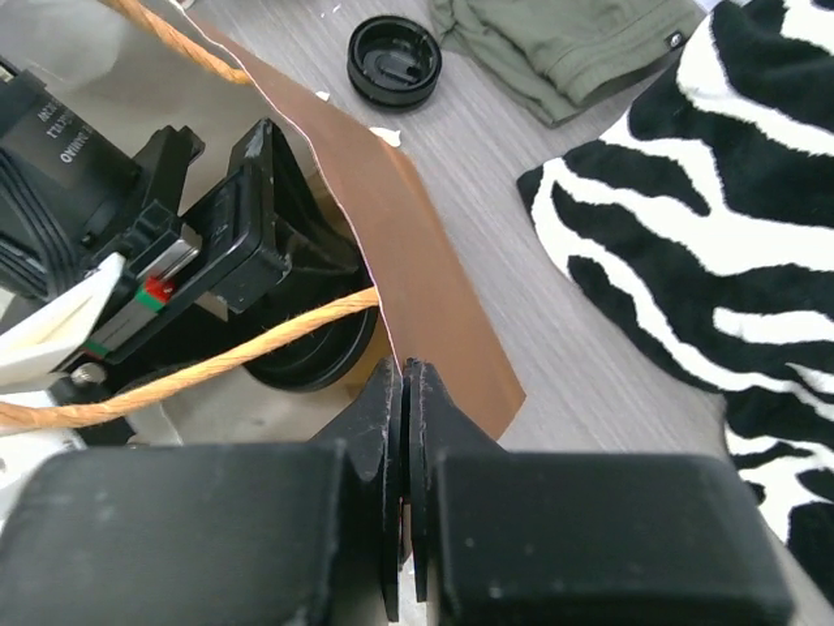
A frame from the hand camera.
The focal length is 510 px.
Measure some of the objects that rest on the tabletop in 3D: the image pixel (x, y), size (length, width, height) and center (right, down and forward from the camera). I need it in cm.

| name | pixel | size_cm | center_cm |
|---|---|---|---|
| black round lid | [394, 61] | [8.9, 8.6, 4.5] | [-2.2, -23.7, 49.7] |

